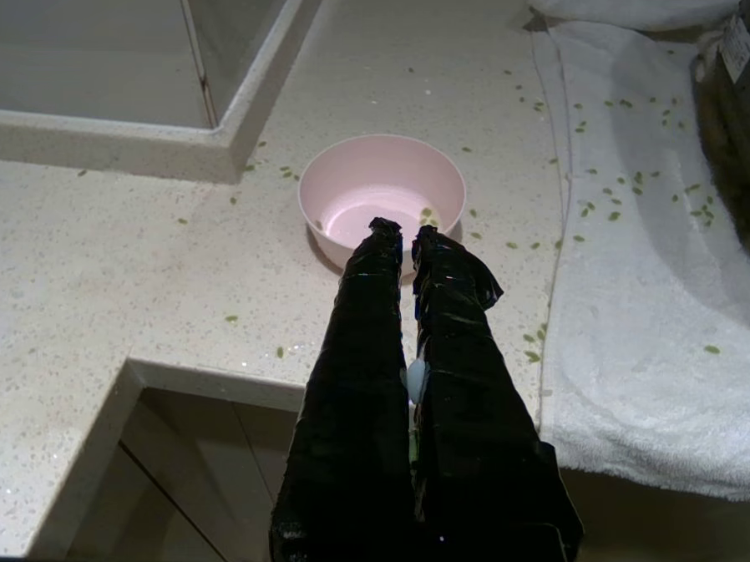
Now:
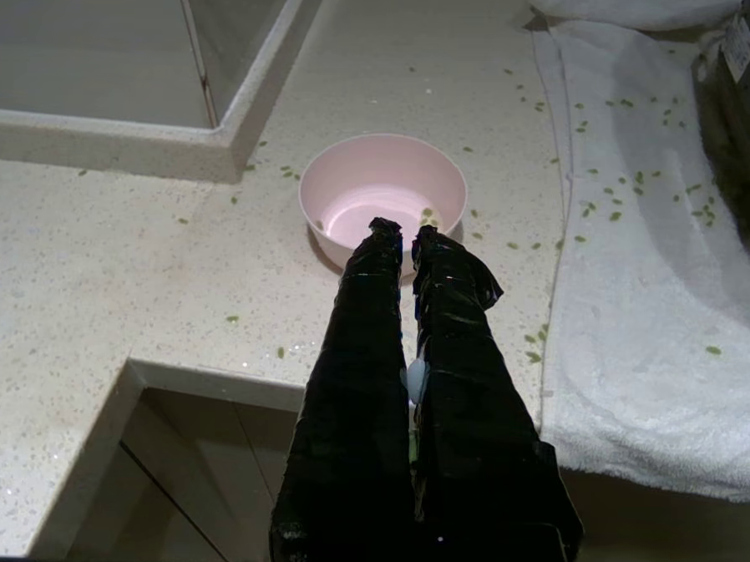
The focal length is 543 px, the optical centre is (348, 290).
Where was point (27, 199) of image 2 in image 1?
[26, 199]
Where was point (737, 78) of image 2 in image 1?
[734, 78]
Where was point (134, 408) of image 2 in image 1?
[133, 408]
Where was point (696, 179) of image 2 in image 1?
[694, 179]
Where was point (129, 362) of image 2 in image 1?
[128, 361]
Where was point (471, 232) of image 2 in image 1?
[470, 232]
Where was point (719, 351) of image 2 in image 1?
[718, 351]
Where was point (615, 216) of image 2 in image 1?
[613, 216]
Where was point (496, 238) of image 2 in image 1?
[495, 238]
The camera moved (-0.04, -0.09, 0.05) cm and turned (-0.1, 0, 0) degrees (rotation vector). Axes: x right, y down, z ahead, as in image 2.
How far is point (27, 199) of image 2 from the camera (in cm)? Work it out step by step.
Same point in image 1: (26, 199)
Lens distortion: small
Without the rotation = (26, 199) rotated by (0.1, 0, 0) degrees = (26, 198)
Parallax in x = 26 - 27 = -1 px, too small to triangulate
Depth ≈ 45.3 cm
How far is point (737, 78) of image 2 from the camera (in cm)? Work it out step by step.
Same point in image 1: (734, 78)
Lens distortion: too large to triangulate
Depth ≈ 42.2 cm
